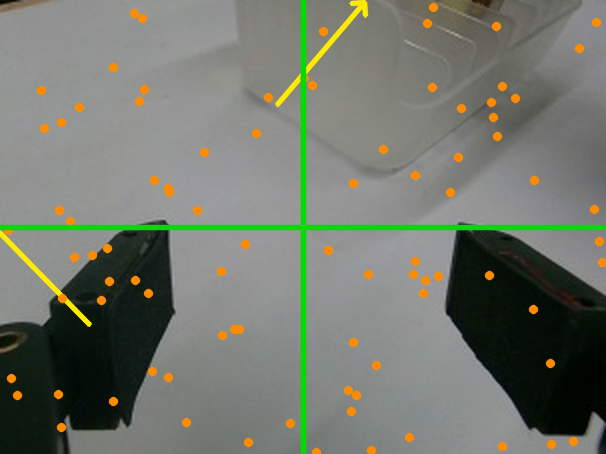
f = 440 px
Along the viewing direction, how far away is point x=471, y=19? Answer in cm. ~31.7 centimetres
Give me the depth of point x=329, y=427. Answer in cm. ~15.8 centimetres
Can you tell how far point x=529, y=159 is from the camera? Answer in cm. ~27.8 centimetres
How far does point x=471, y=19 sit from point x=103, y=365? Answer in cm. ~33.8 centimetres
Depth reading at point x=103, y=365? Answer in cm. ~6.6 centimetres
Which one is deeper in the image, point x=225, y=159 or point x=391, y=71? point x=225, y=159
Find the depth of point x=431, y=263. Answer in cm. ~21.4 centimetres
